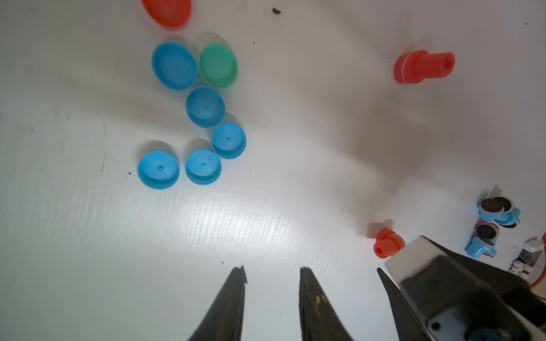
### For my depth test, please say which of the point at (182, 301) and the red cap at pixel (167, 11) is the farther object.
the point at (182, 301)

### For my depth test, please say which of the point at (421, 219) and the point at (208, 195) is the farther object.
the point at (421, 219)

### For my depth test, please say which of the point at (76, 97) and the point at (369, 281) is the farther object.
the point at (369, 281)

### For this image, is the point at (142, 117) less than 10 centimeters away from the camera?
no

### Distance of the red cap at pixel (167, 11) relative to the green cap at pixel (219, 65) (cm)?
approximately 4 centimeters

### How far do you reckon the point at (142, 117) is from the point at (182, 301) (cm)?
approximately 16 centimeters

